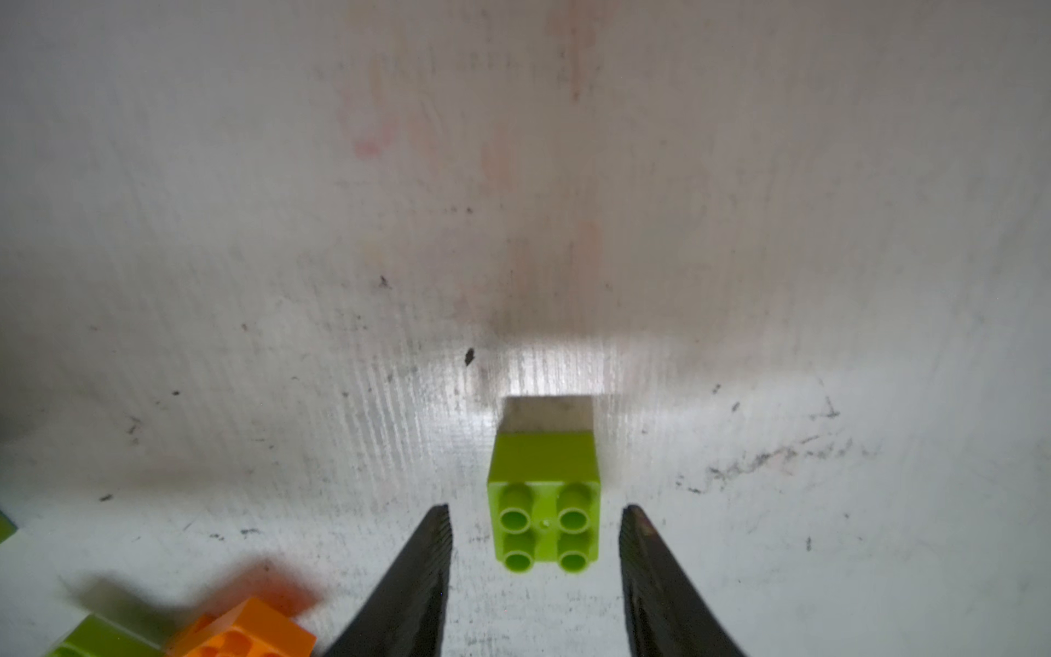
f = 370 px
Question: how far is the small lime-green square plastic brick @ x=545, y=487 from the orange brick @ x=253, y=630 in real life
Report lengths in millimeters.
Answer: roughly 139 millimeters

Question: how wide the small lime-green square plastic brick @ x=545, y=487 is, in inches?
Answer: roughly 1.2 inches

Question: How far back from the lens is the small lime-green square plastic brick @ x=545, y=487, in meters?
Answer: roughly 0.103 meters

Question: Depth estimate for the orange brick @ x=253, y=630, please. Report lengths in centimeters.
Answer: roughly 14.4 centimeters

